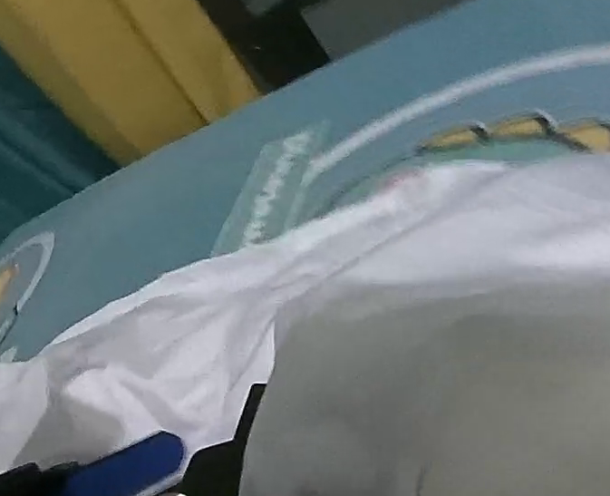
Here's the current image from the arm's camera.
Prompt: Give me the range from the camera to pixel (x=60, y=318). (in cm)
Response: Around 43.9 cm.

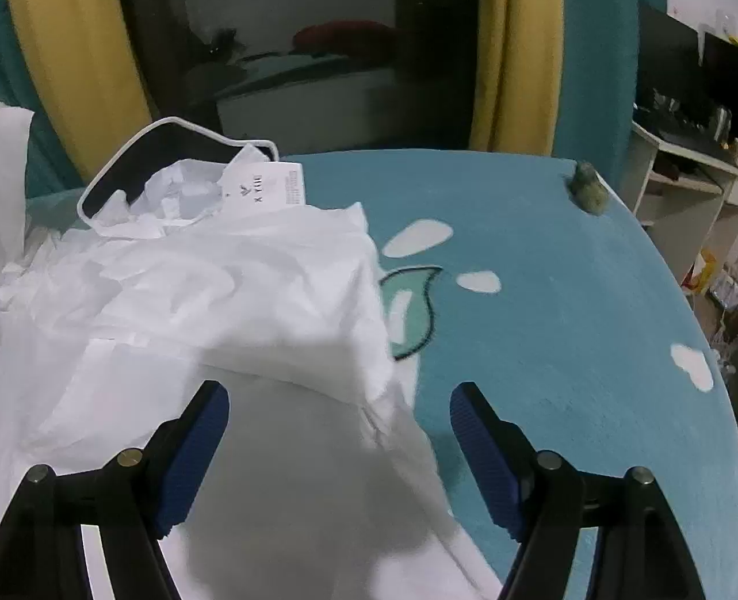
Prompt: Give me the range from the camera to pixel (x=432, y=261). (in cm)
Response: Around 28.4 cm.

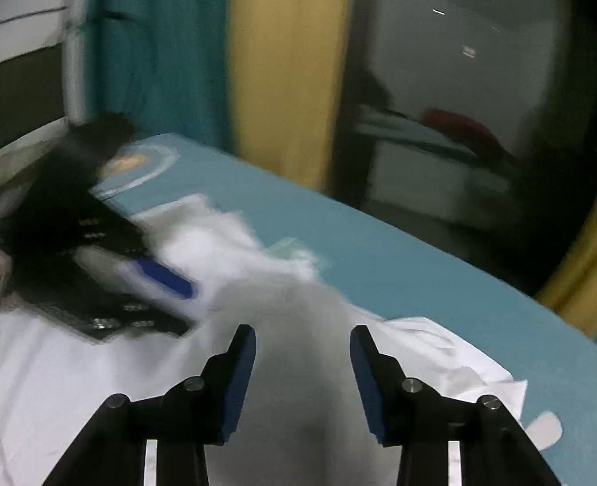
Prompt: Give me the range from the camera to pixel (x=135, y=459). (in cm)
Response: Around 5.1 cm.

